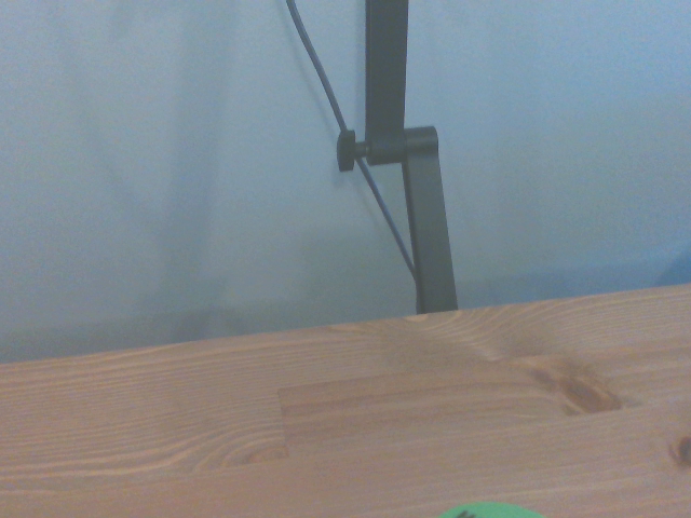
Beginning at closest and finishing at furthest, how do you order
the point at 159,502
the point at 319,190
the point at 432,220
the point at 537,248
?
the point at 159,502, the point at 432,220, the point at 319,190, the point at 537,248

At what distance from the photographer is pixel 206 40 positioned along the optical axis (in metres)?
0.589

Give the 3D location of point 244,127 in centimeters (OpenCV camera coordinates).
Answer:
(-9.9, -14.2, 66.6)

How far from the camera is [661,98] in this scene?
0.720m

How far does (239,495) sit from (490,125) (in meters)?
0.512

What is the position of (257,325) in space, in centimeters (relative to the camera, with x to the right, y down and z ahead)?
(-11.8, 8.2, 90.8)

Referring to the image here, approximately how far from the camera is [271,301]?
874 mm

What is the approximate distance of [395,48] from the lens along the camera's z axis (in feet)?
1.512

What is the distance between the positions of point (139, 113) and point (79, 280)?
0.251m

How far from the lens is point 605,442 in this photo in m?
0.369

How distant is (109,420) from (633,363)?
1.021 ft

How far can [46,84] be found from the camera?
600mm

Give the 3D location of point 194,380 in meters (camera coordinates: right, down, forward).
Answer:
(-0.086, 0.066, 0.381)

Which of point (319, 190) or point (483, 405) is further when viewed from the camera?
point (319, 190)

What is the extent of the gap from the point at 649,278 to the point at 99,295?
768 millimetres

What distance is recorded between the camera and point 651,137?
29.96 inches

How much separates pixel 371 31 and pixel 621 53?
0.343 meters

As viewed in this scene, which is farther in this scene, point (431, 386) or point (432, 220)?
point (432, 220)

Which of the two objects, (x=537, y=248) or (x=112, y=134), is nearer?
(x=112, y=134)

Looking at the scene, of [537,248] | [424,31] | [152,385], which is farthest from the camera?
[537,248]

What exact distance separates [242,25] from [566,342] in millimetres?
388

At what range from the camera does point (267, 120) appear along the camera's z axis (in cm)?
66.2

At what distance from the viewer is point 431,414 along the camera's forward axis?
14.75 inches
